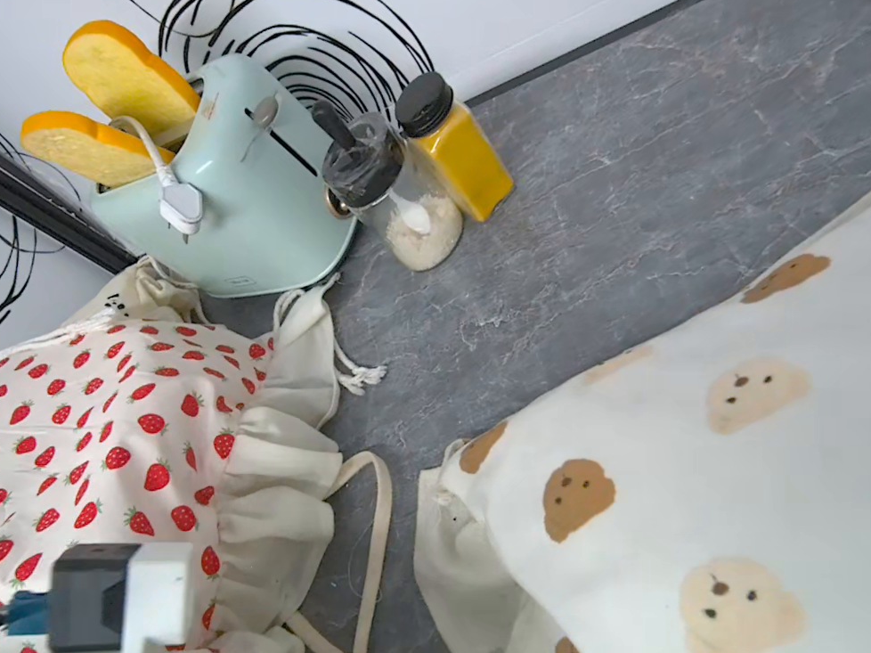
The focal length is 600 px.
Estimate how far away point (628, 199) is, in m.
0.43
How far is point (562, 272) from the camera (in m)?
0.44
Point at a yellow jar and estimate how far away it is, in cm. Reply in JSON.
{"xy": [439, 126], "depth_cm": 42.9}
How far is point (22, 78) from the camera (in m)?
0.69
